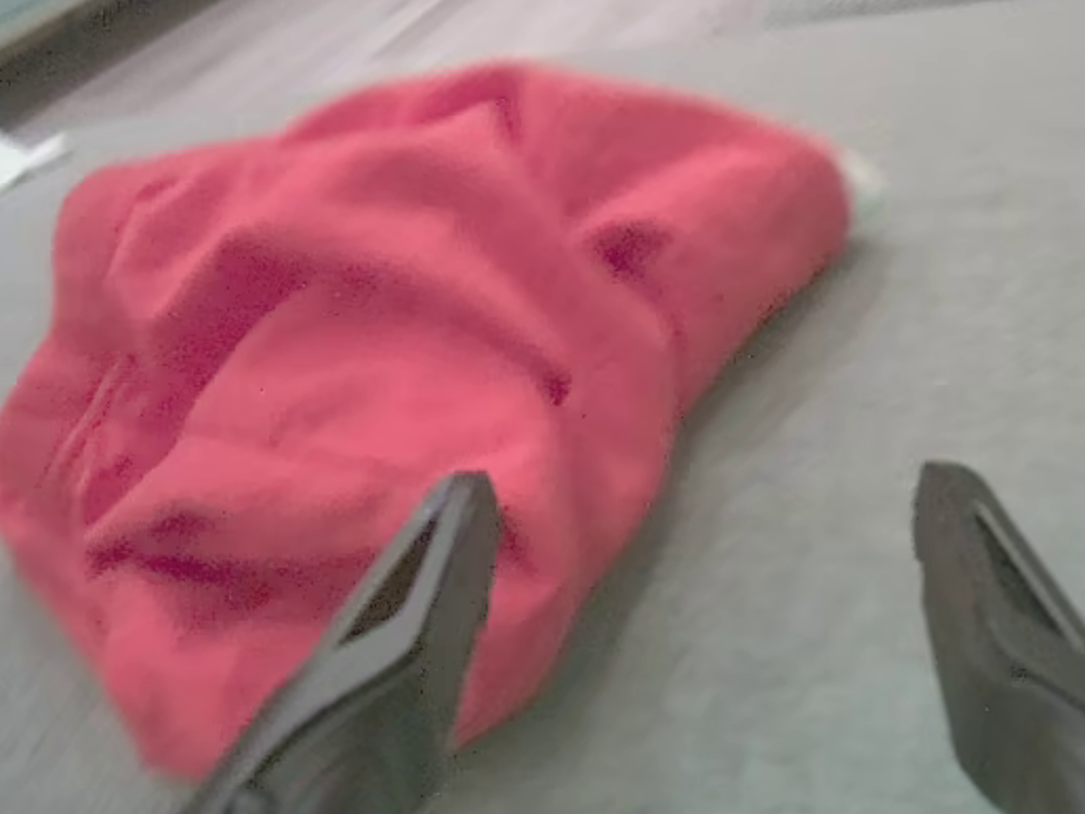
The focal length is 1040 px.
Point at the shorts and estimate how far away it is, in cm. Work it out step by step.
Location: (354, 356)
Edge pixels: (118, 709), (561, 70)
Span in pixels = √((561 - 118)² + (709 - 70)²) = 778 px
True span ≈ 13.6 cm
Distance from the camera = focal length · true span / span in pixels = 1040 · 13.6 / 778 = 18.2 cm
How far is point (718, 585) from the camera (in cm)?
17.3
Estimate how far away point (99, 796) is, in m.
0.178
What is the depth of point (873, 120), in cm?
28.3
